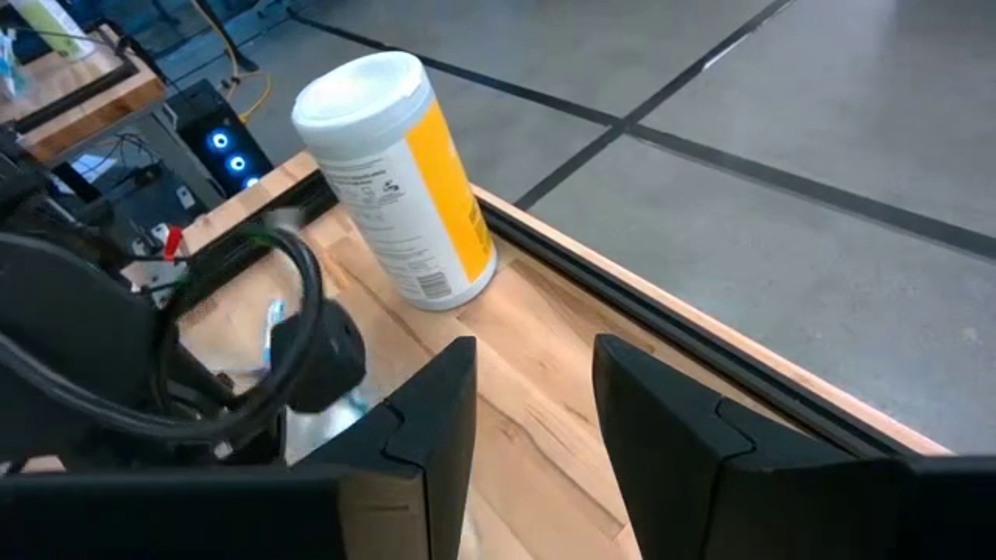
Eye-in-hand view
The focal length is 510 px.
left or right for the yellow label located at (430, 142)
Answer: left
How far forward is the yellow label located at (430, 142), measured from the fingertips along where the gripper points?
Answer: about 29.3 centimetres
